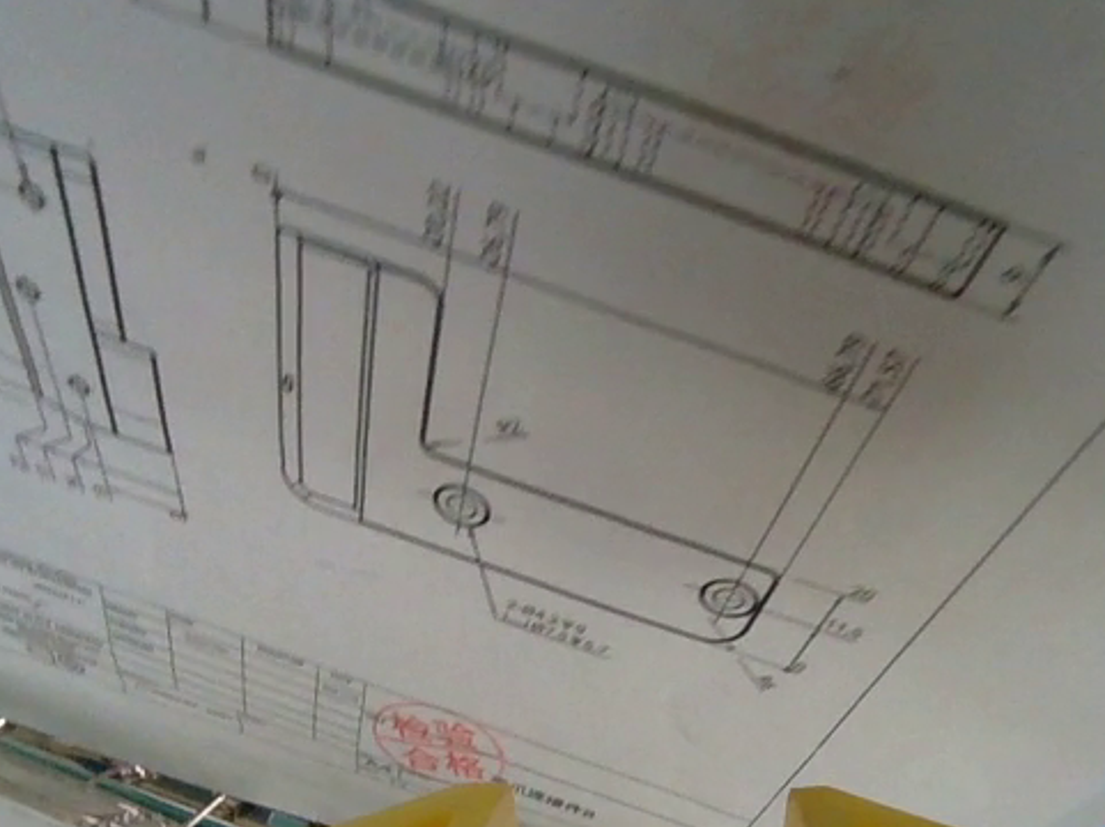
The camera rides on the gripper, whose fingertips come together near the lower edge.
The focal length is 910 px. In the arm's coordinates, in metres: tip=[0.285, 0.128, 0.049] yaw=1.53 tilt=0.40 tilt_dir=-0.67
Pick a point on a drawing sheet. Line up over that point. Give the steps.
Drawing sheet: pixel (655, 389)
Going straight down, the gripper lands at: (715, 582)
Offset right in the picture ~ -0.008 m
Offset up in the picture ~ 0.030 m
Picture right, in the arm's axes = (cos(yaw), sin(yaw)) = (cos(1.53), sin(1.53)) = (0.041, 0.999)
Picture up, in the arm's axes = (-sin(yaw), cos(yaw)) = (-0.999, 0.041)
Move = offset right * picture right + offset up * picture up = -0.008 * (0.041, 0.999) + 0.030 * (-0.999, 0.041) = (-0.030, -0.007) m
Target = tip + move = (0.285, 0.128) + (-0.030, -0.007) = (0.255, 0.121) m
Length of the move = sqrt((-0.030)**2 + (-0.007)**2) = 0.031 m
Lined up before the move (within 0.02 m)? 0.031 >= 0.02, so no
